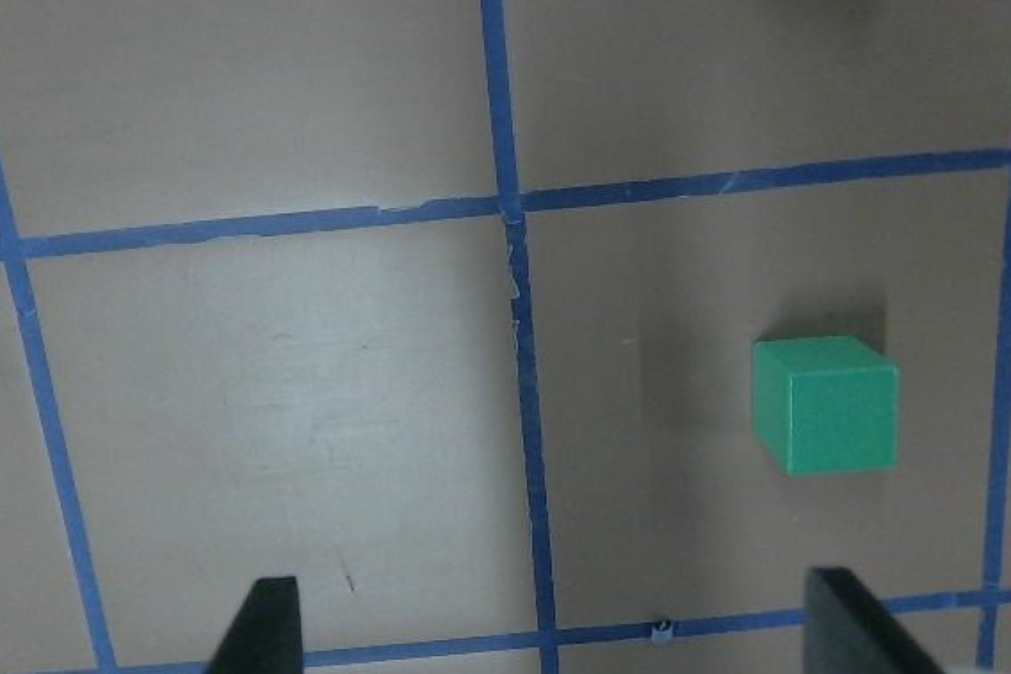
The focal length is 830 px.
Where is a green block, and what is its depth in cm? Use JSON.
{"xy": [826, 393], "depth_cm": 36.2}
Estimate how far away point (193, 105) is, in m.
0.378
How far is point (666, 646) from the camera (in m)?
0.450
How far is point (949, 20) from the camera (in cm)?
37.3
